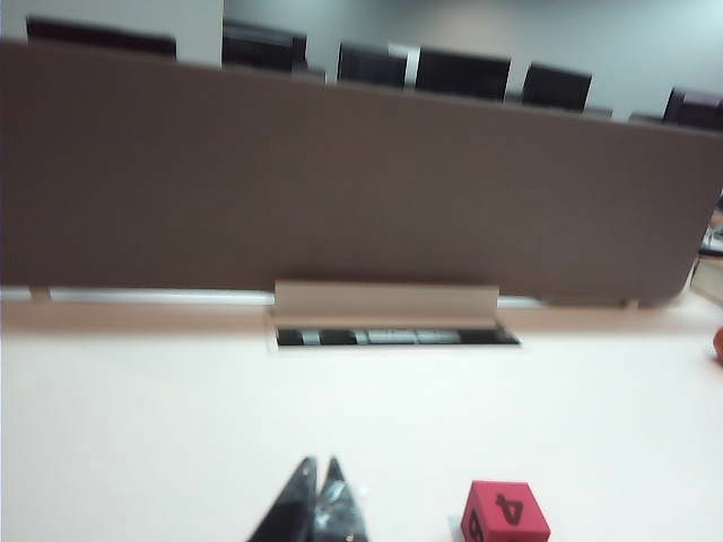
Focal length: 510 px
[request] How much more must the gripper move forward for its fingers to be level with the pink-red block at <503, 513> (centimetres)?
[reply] Roughly 19.9 cm
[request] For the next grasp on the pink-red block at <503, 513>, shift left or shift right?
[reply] Right
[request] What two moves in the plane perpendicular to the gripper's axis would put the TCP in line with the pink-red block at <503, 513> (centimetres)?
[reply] 11.1 cm to the right, 28.2 cm down
